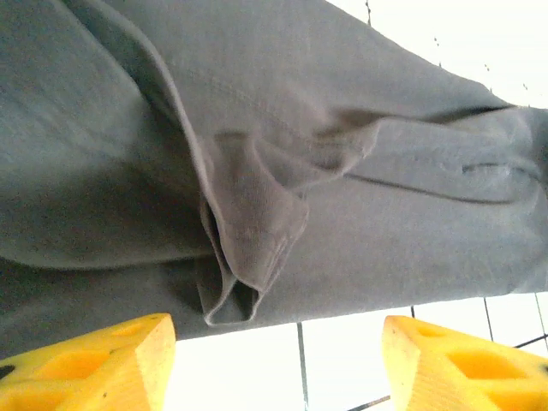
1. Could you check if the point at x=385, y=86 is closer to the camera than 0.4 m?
yes
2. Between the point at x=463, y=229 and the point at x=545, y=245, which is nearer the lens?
point at x=463, y=229
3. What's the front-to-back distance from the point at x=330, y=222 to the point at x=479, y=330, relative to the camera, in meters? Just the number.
0.067
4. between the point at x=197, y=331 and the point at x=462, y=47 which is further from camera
point at x=462, y=47
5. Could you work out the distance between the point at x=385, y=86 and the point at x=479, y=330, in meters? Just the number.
0.214
